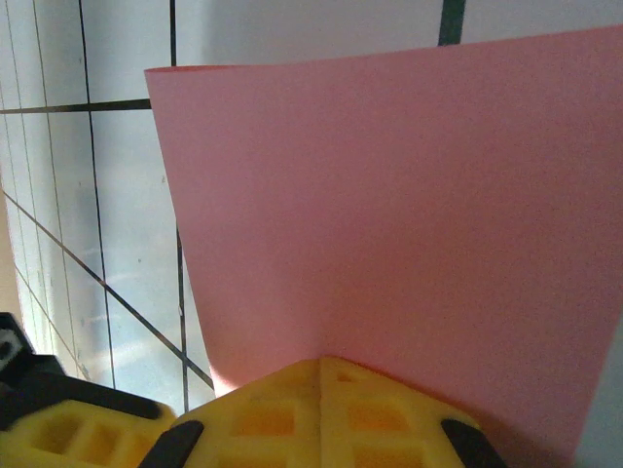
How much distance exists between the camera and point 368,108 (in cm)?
7.1

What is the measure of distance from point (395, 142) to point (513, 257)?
0.03m

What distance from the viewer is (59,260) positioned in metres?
0.31

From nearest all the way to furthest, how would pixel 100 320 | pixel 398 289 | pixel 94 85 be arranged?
pixel 398 289
pixel 94 85
pixel 100 320

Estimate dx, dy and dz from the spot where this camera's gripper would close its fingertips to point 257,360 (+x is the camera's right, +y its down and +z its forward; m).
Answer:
(-0.018, 0.003, 0.023)

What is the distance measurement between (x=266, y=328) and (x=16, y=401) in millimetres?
70

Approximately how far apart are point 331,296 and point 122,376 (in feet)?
0.64

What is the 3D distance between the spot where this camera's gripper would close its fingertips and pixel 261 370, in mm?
29

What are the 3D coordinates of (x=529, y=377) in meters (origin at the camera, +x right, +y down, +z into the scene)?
(0.035, 0.022, 0.061)

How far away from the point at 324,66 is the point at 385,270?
42mm

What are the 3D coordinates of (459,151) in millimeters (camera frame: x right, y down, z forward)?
(24, -14, 62)

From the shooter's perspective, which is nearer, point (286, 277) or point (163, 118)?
point (286, 277)

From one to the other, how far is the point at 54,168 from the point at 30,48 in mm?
89

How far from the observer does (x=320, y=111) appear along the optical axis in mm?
79

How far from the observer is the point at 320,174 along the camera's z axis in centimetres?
8.3

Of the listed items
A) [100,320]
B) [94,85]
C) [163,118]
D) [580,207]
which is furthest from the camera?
[100,320]

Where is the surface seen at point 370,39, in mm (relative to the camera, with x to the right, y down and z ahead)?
(11, -38, 73)

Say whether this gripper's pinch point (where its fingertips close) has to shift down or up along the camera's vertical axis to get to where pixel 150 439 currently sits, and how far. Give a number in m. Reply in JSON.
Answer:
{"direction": "down", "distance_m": 0.021}

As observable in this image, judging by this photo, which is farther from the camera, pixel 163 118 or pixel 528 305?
pixel 163 118

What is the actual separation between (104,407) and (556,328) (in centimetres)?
11.4

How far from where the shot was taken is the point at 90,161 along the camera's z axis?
21.3 centimetres

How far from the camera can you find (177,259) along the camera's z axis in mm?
149

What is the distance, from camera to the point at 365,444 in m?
0.06

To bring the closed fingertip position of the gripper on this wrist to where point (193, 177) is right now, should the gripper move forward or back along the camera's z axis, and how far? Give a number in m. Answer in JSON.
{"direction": "forward", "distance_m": 0.025}

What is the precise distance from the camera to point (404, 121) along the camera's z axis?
67 millimetres

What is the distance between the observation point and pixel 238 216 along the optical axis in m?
0.11

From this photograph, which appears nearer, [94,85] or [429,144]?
[429,144]
